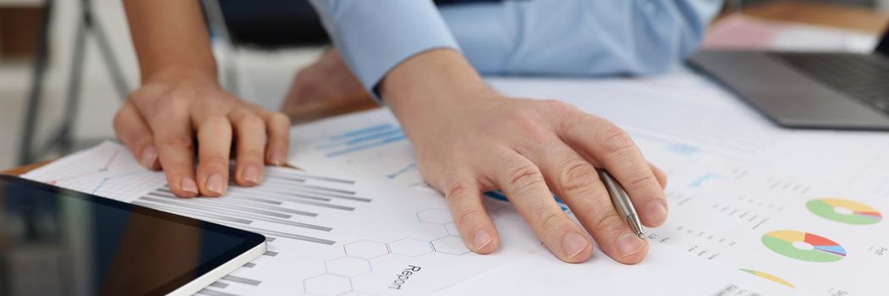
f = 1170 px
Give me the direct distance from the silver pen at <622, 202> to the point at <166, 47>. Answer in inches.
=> 14.6 in
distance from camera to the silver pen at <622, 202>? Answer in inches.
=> 25.3 in
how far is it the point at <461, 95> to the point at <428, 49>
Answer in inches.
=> 2.4 in
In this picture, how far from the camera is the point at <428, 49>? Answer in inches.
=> 31.7 in
